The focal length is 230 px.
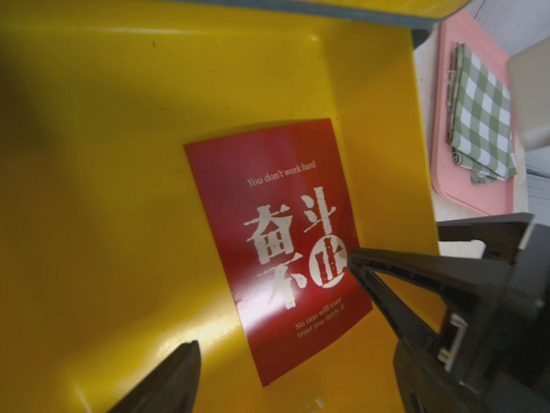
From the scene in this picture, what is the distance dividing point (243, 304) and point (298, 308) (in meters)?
0.035

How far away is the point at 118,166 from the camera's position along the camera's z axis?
4.18 inches

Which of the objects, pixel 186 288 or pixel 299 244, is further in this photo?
pixel 299 244

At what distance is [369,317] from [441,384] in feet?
0.343

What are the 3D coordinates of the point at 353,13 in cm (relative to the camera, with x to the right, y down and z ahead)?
(2.8, -6.4, 8.4)

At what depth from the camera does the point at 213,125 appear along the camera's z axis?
122 mm

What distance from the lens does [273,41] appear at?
0.432ft

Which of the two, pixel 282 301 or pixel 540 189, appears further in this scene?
pixel 540 189

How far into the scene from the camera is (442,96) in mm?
328

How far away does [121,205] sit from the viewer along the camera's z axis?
0.107 m

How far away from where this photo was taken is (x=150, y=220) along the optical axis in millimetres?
111

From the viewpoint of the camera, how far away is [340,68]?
13.7 cm

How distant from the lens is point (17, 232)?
0.094 meters

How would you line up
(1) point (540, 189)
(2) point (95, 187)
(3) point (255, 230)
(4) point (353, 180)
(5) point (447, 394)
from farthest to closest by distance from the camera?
(1) point (540, 189) → (4) point (353, 180) → (3) point (255, 230) → (2) point (95, 187) → (5) point (447, 394)

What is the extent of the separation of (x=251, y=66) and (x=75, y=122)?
0.083 metres

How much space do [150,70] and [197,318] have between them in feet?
0.365

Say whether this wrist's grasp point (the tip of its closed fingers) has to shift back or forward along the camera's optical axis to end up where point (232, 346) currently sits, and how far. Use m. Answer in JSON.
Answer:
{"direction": "forward", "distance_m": 0.030}

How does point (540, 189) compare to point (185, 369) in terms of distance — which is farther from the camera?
point (540, 189)

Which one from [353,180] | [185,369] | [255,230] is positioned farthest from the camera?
[353,180]

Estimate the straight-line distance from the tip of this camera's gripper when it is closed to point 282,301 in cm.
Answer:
4.1

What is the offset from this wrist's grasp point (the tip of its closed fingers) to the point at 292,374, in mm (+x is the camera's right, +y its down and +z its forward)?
(4, 40, 43)

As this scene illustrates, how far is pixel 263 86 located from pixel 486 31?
541 mm

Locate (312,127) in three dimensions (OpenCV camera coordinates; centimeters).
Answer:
(2.4, -4.5, 14.2)

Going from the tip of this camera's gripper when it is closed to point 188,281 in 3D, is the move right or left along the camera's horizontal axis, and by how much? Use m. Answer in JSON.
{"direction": "left", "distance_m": 0.049}

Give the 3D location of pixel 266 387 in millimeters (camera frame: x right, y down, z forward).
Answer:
(-5, 99, 130)

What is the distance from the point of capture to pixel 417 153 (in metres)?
0.117

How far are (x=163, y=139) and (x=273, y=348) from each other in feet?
0.391
